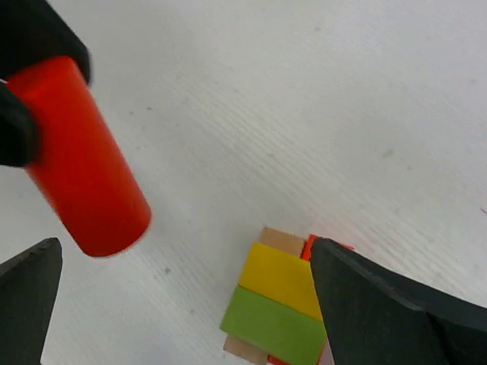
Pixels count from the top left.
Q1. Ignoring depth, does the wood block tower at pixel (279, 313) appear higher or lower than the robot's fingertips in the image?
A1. Lower

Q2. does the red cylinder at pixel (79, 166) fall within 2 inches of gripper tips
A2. No

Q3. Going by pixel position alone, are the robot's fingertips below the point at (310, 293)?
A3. No

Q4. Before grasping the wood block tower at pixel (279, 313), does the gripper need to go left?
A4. No

